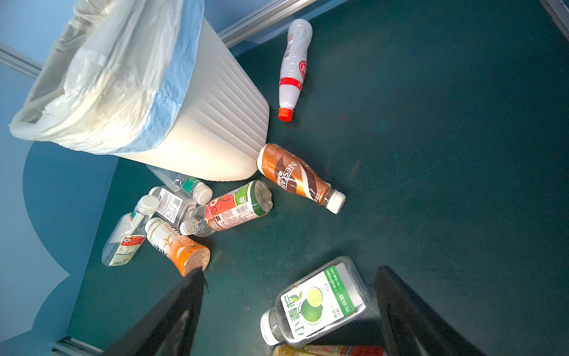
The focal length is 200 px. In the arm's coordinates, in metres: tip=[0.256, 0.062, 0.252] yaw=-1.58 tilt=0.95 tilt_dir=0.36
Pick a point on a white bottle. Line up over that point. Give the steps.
White bottle: pixel (293, 67)
Going straight down, the gripper lands at: (357, 260)
Offset right in the picture ≈ -0.072 m
Offset up in the picture ≈ 0.342 m
Picture right, in the arm's axes = (cos(yaw), sin(yaw)) = (cos(-1.58), sin(-1.58)) = (-0.009, -1.000)
Picture up, in the arm's axes = (-sin(yaw), cos(yaw)) = (1.000, -0.009)
Move = offset right · picture right + offset up · picture up = -0.072 · (-0.009, -1.000) + 0.342 · (1.000, -0.009) = (0.343, 0.069) m
New position = tip + move = (0.256, 0.062) + (0.343, 0.069) = (0.599, 0.131) m
Distance to move = √(0.343² + 0.069²) = 0.350 m
Already lined up (within 0.02 m)? 0.350 ≥ 0.02, so no
